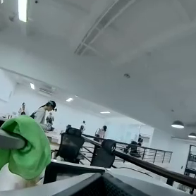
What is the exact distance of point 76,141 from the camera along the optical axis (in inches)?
87.29

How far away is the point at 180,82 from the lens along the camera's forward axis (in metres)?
3.06

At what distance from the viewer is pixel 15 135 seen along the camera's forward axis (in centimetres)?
16.6

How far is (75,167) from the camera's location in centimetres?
51.7

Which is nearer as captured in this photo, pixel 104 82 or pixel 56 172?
pixel 56 172

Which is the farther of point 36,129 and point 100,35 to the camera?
point 100,35

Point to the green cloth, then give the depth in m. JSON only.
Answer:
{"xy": [25, 148], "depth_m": 0.175}

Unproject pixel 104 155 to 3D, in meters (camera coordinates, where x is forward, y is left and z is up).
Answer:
(1.238, -0.084, -0.737)

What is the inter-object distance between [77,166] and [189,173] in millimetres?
7628

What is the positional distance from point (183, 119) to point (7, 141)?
20.288ft

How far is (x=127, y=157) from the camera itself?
1.16 meters

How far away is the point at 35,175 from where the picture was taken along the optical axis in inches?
6.92

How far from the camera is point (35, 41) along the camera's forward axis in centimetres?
314.1

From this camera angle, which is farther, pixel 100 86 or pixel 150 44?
pixel 100 86

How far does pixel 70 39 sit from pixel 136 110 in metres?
3.47

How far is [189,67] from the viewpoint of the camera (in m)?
2.53

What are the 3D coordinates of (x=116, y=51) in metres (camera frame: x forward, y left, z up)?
(3.273, -0.541, 1.469)

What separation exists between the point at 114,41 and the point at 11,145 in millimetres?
3308
